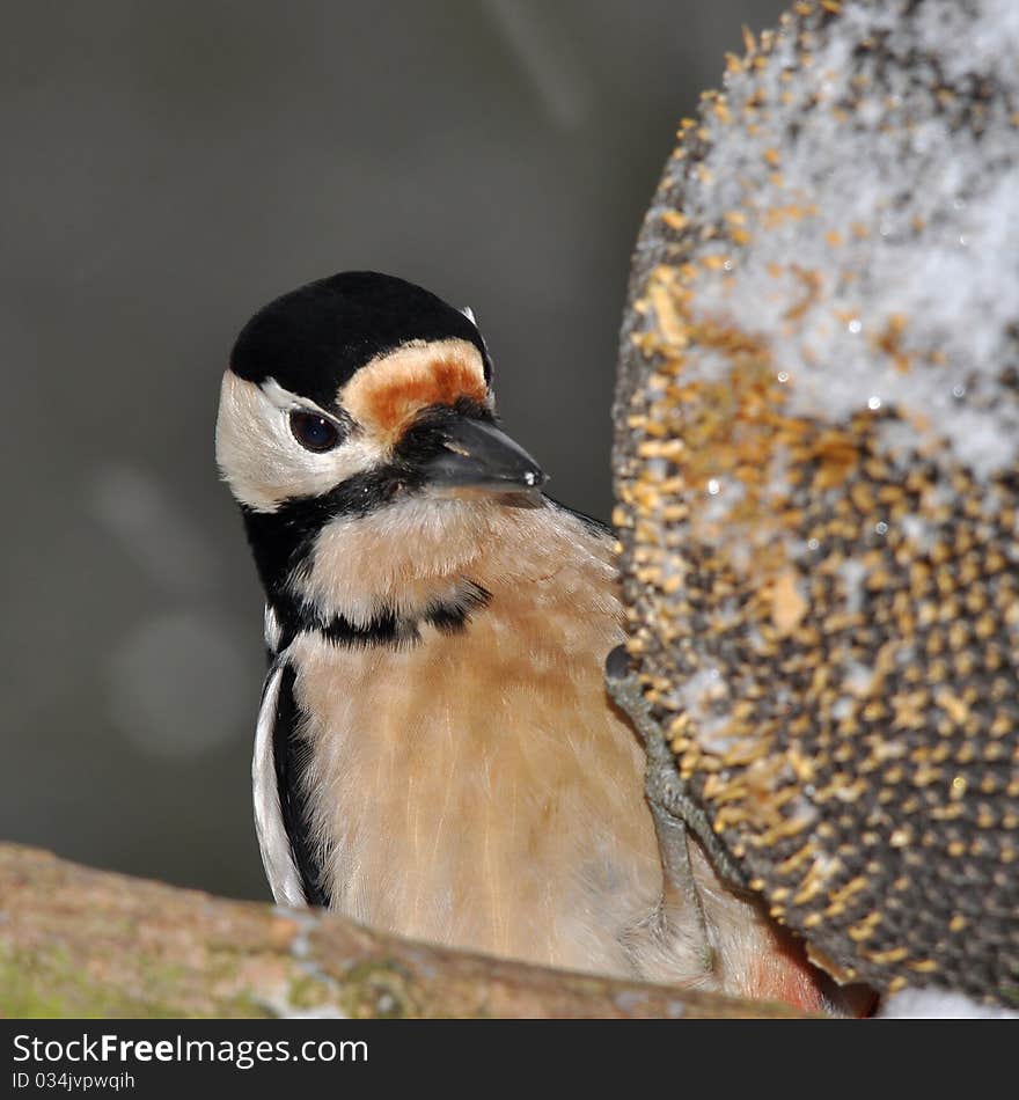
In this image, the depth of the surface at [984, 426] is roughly 8.0 inches.
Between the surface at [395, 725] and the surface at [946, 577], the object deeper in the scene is the surface at [395, 725].
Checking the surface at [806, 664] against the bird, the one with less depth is the surface at [806, 664].
